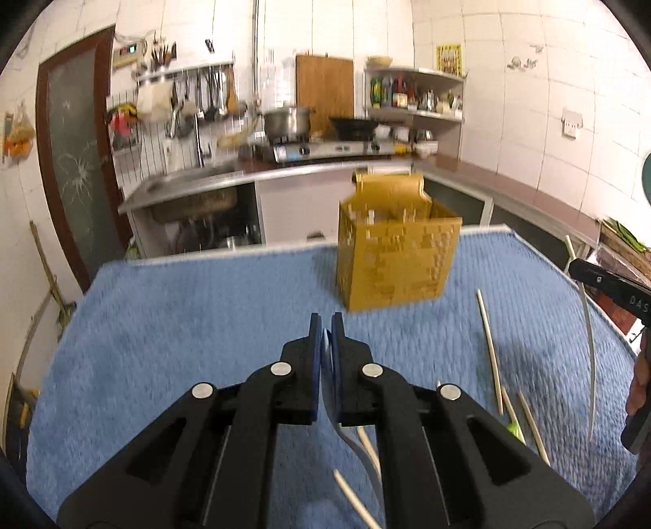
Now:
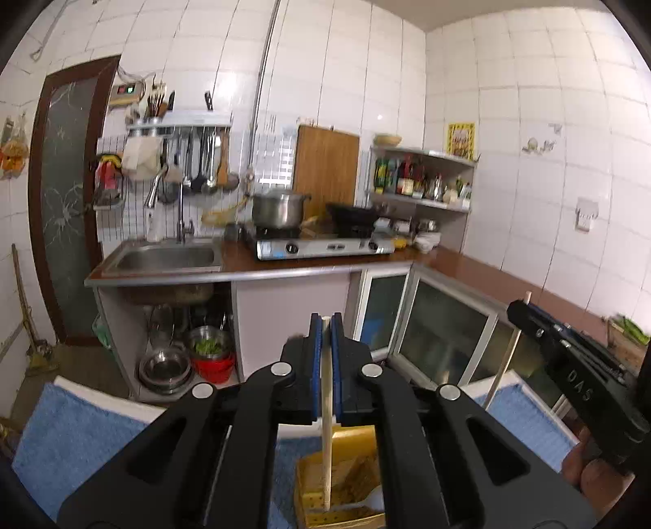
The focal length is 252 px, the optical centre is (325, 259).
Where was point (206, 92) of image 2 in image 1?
[206, 39]
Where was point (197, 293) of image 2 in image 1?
[223, 200]
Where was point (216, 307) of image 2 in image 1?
[238, 222]
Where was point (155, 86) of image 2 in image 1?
[156, 42]
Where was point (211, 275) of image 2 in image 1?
[236, 178]
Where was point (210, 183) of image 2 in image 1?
[222, 111]
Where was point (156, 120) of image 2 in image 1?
[162, 68]
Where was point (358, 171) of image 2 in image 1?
[355, 90]
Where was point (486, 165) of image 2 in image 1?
[474, 80]
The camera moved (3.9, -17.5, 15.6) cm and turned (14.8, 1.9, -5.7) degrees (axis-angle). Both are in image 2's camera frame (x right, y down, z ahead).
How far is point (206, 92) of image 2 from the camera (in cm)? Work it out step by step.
Match in image 1: (206, 39)
Lens distortion: too large to triangulate
Depth ~ 104.1 cm
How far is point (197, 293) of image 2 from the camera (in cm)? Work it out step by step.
Match in image 1: (223, 200)
Lens distortion: too large to triangulate
Depth ~ 92.3 cm
